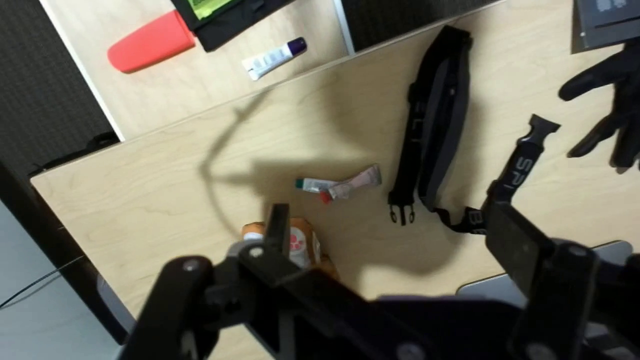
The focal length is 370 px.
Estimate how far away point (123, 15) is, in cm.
45.0
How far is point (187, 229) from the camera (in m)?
0.488
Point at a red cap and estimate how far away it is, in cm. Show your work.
Position in the image: (163, 38)
Edges: (111, 64), (186, 26)
Span in the image = √((186 - 111)² + (64 - 26)²) = 84 px
Real span ≈ 10.7 cm
Distance from the camera = focal length × real span / span in the image = 370 × 10.7 / 84 = 47.1 cm
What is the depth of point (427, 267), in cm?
51.9
